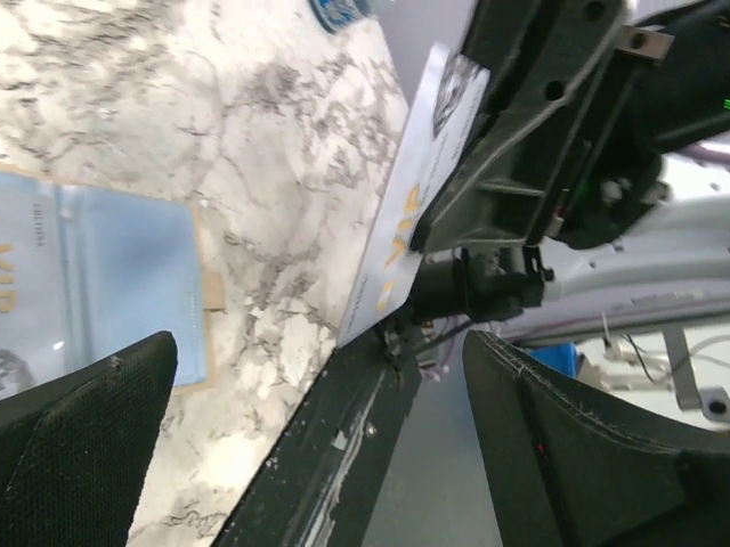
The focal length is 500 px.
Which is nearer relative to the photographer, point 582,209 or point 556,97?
point 556,97

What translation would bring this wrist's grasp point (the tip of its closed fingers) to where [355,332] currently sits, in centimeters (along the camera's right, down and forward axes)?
(1.1, -0.3, 0.0)

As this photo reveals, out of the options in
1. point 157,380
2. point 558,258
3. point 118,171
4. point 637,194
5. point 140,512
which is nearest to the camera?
point 157,380

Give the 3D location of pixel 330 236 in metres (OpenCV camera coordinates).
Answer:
(-0.031, -0.032, 0.433)

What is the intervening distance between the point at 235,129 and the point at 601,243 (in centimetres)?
26.1

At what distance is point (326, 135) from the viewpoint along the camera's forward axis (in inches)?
18.35

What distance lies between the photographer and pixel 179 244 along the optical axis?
0.841ft

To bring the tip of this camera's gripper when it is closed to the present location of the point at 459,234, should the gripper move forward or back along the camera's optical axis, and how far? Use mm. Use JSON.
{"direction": "forward", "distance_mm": 37}

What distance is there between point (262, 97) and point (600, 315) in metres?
0.65

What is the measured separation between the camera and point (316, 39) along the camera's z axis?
48.7 centimetres

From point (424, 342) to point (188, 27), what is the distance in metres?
0.38

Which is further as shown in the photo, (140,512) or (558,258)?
(558,258)

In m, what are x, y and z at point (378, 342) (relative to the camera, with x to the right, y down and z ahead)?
(0.012, 0.066, 0.473)

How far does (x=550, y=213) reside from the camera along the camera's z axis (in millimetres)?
217

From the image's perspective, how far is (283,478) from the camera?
31.3 cm

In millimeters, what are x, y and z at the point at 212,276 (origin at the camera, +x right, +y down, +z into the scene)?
(-89, 2, 284)

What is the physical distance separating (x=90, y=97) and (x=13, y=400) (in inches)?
7.93

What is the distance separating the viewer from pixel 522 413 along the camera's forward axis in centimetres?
10.4

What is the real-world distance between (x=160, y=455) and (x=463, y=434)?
48.4 centimetres

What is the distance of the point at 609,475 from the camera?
0.07m

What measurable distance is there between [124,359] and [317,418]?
0.26 metres

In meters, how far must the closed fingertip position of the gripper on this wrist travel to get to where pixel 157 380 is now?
0.05

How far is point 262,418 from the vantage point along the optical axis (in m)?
0.31

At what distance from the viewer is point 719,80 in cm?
24.1

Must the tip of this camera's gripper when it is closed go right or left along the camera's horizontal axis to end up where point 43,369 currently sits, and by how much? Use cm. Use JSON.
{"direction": "left", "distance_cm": 11.3}

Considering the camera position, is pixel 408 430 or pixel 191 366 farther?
pixel 408 430

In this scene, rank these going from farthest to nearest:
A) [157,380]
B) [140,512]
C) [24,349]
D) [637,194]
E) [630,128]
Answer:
[637,194], [630,128], [140,512], [24,349], [157,380]
